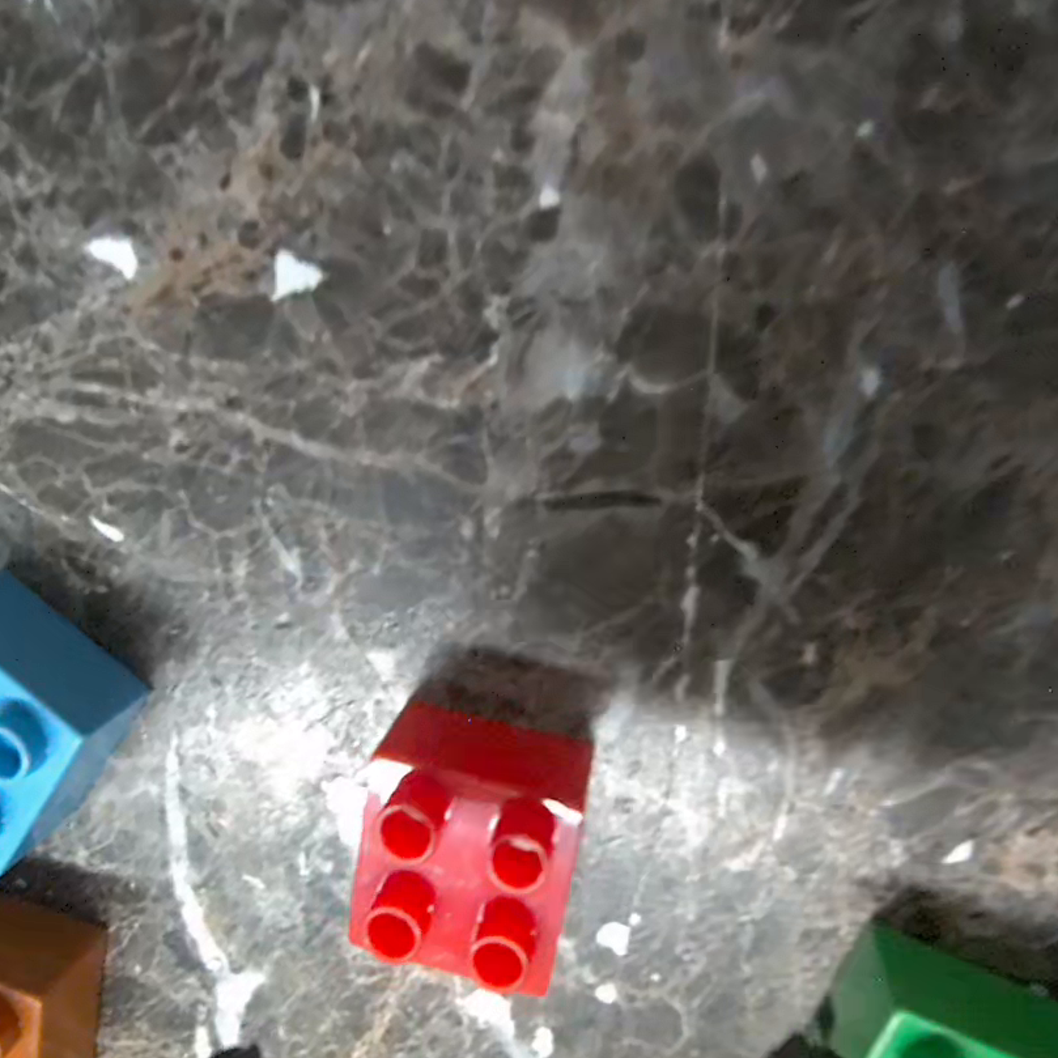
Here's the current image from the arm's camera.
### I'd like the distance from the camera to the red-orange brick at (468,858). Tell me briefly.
The red-orange brick at (468,858) is at a depth of 12.9 centimetres.

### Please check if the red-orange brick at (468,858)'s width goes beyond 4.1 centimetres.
nope

